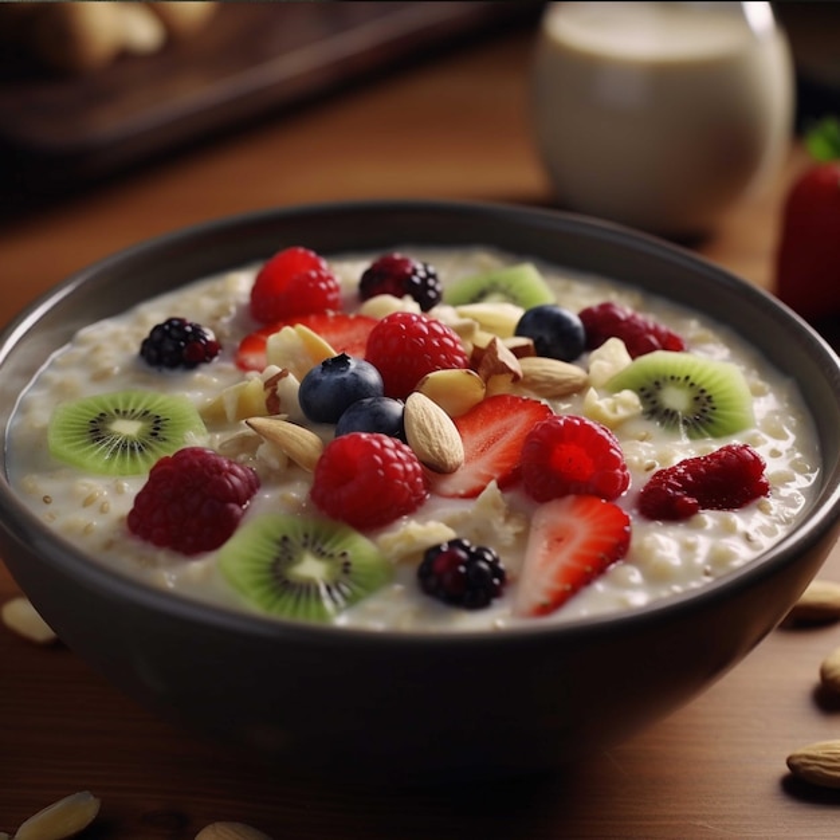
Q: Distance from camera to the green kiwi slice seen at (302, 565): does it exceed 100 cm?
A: no
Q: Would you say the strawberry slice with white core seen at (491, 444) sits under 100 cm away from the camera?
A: yes
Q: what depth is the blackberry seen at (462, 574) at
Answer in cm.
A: 44.8 cm
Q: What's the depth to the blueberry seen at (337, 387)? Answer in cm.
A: 49.7 cm
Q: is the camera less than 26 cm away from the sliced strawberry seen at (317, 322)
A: no
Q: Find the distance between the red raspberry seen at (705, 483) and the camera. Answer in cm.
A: 48.8 cm
